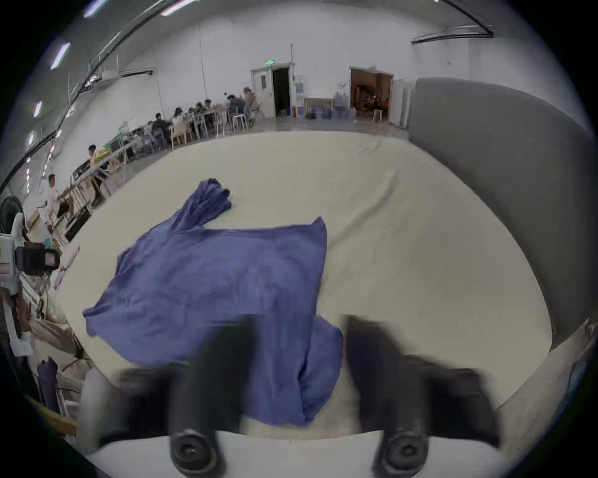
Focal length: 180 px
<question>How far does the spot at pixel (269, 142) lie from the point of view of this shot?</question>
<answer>0.919 m</answer>
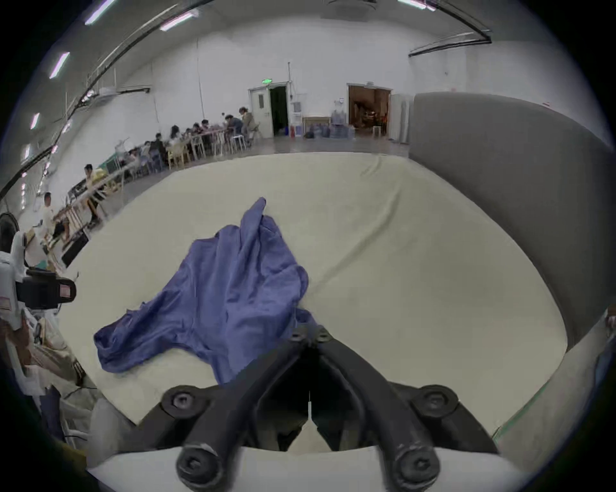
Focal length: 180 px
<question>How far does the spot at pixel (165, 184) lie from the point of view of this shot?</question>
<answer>0.994 m</answer>
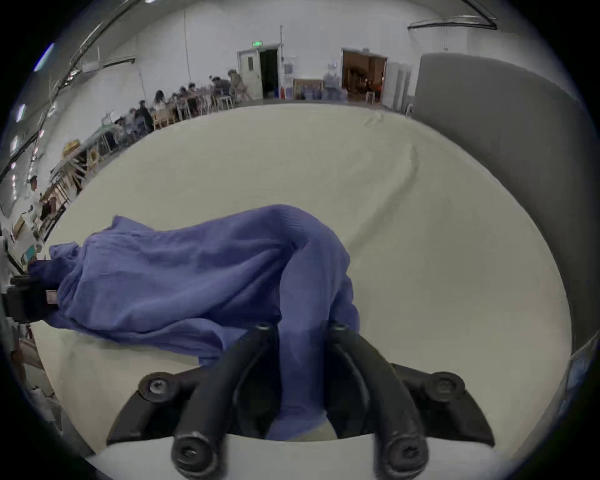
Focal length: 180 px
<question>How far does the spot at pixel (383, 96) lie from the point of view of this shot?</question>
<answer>4.706 m</answer>
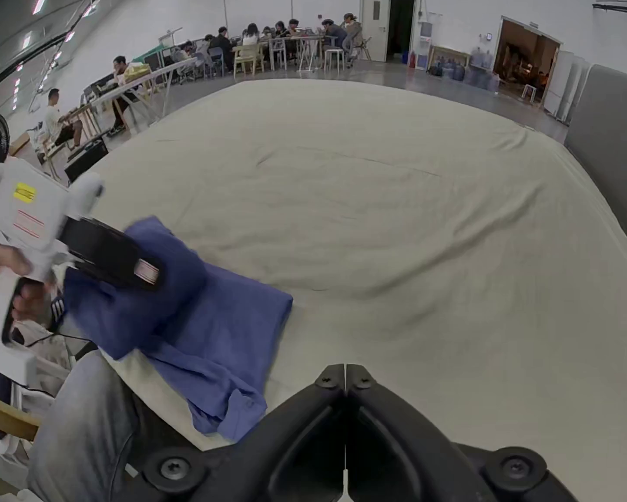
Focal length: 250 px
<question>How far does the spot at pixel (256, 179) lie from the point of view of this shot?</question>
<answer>0.511 m</answer>
